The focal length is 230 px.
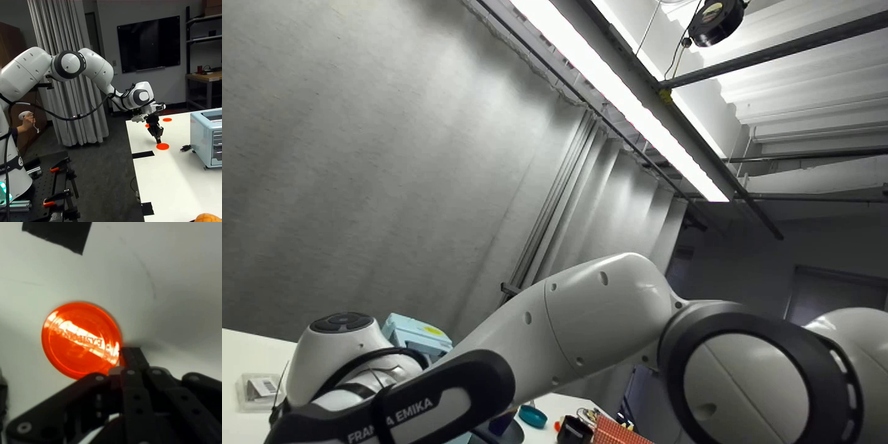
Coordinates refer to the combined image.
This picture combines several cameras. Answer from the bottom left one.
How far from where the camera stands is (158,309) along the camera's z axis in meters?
0.164

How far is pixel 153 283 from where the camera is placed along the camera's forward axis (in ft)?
0.520

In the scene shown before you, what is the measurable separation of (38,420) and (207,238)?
0.139 m

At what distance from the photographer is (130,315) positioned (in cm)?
16.9

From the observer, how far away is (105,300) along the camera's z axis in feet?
0.556

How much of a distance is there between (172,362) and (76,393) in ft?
0.304

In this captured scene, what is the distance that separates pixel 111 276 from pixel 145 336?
0.051 m

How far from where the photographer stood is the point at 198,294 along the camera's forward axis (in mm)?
156

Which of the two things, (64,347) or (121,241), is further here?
(64,347)

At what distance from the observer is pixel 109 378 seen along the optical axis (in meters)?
0.128

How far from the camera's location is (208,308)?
15.8 centimetres

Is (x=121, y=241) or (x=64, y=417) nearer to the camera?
(x=64, y=417)

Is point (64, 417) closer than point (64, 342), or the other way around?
point (64, 417)

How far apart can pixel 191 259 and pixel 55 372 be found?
0.139m

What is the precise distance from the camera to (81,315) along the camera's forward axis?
17.4 cm

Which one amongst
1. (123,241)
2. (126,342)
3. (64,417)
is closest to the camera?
(64,417)

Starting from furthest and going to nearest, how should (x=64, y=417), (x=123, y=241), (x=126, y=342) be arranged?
(x=126, y=342) > (x=123, y=241) > (x=64, y=417)

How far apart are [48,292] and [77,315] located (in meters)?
0.030

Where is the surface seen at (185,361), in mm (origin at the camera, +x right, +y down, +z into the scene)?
(54, 21, 172)

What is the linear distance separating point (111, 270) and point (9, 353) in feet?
0.400

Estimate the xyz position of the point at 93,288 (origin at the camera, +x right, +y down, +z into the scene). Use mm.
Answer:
(-13, -33, 168)

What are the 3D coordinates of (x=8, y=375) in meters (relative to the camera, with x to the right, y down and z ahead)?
(-0.099, 0.042, 0.211)

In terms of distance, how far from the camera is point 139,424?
0.082m
